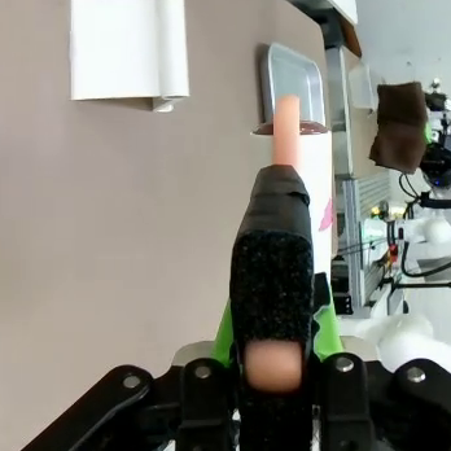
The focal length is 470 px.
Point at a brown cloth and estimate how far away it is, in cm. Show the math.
Position in the image: (399, 145)
Edges: (395, 169), (406, 84)
Apparent size = sqrt((406 - 395)**2 + (169 - 84)**2) = 86 px
Real size ~ 14.2 cm
Depth = focal length * real size / apparent size = 470 * 14.2 / 86 = 77.6 cm
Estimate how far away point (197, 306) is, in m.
0.599
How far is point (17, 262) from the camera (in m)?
0.358
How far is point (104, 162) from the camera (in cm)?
46.3
